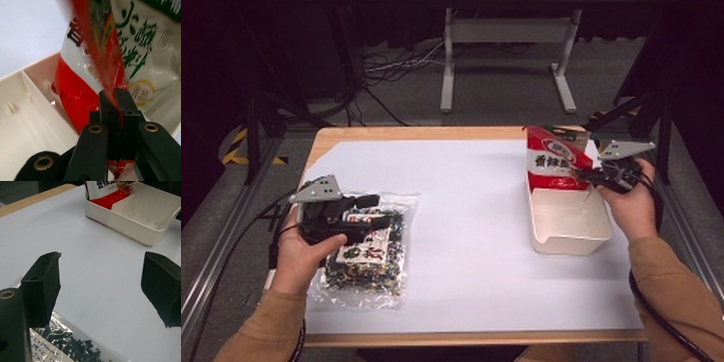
Q: What's the distance from my viewpoint to point [141, 22]? In cm, please. Leave out the unit.
A: 13
Q: Depth of point [50, 62] from the viewer? In cm, please. Leave out the unit.
A: 19
Q: If I'm looking through this camera, how far away is point [23, 89]? In cm, please. Leave out the unit.
A: 19
Q: Compared with point [145, 74], is point [106, 134] farther from the camera? True or false?
A: false
Q: Along the viewing direction, how far away is point [151, 111]? In cm, please. Leave out the unit.
A: 15
